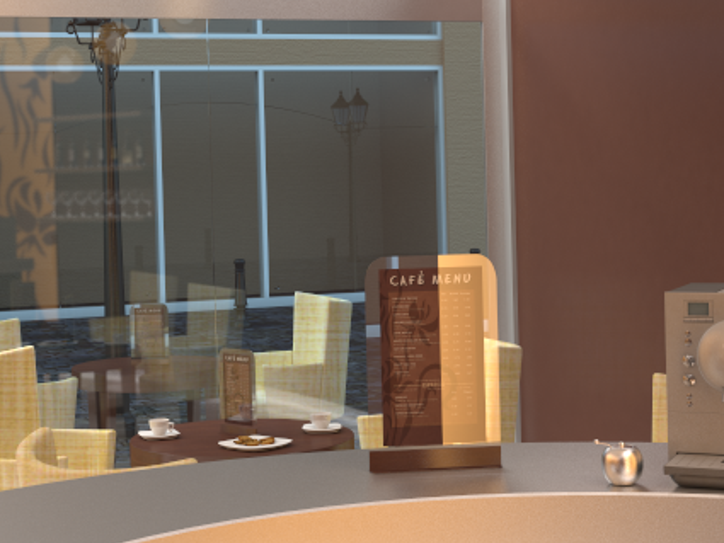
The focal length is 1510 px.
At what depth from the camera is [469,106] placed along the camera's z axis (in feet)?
26.7

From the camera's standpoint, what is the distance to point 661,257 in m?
6.87

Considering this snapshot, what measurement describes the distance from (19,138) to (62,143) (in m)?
0.21

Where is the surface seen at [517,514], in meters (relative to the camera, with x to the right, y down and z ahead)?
(0.27, 0.43, 2.71)

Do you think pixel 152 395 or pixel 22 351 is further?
pixel 152 395

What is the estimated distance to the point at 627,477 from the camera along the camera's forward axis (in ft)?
9.01

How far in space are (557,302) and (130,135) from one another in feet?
7.66

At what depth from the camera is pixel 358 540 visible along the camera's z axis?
8.71 ft

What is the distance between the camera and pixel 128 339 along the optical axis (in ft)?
24.6

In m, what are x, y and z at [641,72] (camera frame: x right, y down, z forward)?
(1.28, -0.91, 6.95)

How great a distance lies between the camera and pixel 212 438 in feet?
19.2

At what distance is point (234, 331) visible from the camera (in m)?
7.70

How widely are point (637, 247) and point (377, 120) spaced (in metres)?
1.64

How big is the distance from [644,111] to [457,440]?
14.0ft

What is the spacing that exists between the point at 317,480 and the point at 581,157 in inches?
192

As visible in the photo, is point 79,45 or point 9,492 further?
point 79,45

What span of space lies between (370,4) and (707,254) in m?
2.39

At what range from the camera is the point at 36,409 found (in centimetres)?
615

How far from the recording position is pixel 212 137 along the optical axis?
7612 millimetres

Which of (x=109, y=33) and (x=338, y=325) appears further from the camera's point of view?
(x=338, y=325)

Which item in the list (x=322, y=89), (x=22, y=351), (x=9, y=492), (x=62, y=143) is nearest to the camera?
(x=9, y=492)

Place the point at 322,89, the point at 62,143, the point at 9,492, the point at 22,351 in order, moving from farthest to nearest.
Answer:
the point at 322,89, the point at 62,143, the point at 22,351, the point at 9,492

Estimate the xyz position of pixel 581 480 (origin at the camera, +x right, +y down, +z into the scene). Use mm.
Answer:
(402, 383, 2815)
